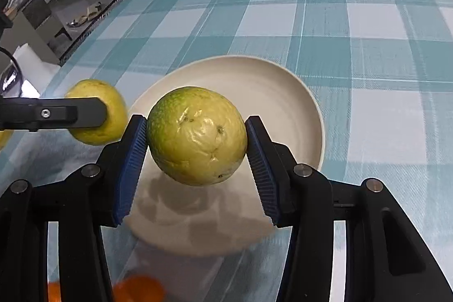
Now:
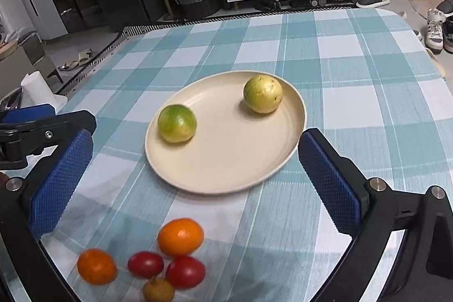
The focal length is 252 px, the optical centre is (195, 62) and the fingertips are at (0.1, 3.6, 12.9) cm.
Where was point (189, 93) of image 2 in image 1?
[170, 84]
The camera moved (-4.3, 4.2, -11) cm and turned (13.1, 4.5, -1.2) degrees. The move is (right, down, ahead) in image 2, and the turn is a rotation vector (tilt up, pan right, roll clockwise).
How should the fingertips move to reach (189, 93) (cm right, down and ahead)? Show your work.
Match in image 1: (170, 84)
Lens distortion: small
Without the rotation = (170, 84) rotated by (-13.1, -4.5, 1.2) degrees = (147, 144)
Parallax in y = 144 - 93 = 51 px
Pixels from centre = 144 - 62 = 82 px
Depth = (focal length * move down - pixels from centre * move ahead) / parallax = (252 * 4.2 - 82 * (-11)) / 51 = (1058.4 - (-902)) / 51 = 1960.4 / 51 = 38.4 cm
Right of the camera = (x - centre x) * depth / focal length = (189 - 195) * 38.4 / 252 = -0.9 cm
Down from the camera = (y - centre y) * depth / focal length = (93 - 62) * 38.4 / 252 = 4.7 cm
From the fingertips = (right, down, depth) - fingertips = (-0.9, 4.7, 38.4) - (0.1, 3.6, 12.9) = (-1.0, 1.1, 25.5) cm
Is that point where the fingertips would close? no
